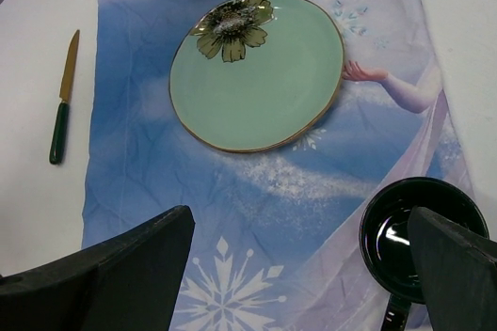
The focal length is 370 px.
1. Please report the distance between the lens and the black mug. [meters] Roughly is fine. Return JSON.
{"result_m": 0.33}
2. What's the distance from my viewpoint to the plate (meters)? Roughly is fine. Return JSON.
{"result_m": 0.42}
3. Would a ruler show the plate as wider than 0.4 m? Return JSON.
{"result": false}
